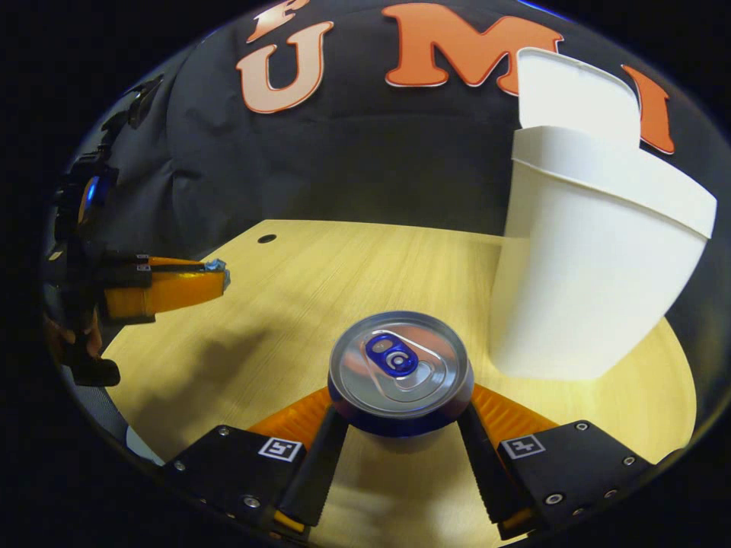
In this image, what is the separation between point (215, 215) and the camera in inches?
29.27

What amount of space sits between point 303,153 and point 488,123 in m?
0.471

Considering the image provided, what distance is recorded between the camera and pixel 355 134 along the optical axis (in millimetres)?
504

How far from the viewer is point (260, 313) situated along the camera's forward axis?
38.5 cm

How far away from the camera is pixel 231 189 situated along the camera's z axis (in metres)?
0.710

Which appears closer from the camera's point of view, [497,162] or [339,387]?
[339,387]

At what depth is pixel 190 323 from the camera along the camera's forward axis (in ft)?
1.217

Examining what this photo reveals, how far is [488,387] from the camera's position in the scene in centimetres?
22.6

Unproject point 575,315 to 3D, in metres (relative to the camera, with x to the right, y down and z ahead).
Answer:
(0.187, 0.042, 0.160)

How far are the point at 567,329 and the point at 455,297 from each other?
21.3 cm

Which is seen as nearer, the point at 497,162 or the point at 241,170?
the point at 497,162

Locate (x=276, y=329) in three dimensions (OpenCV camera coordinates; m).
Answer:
(-0.138, 0.093, 0.350)

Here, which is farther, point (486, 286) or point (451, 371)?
point (486, 286)

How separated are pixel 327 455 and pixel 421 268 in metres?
0.424

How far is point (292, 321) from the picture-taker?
364 millimetres

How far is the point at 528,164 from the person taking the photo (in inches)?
6.56

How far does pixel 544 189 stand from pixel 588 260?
7.3cm

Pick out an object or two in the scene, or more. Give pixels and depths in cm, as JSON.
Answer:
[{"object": "bin", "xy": [594, 281], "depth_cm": 13.6}, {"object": "pop can", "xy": [400, 368], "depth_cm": 8.7}]
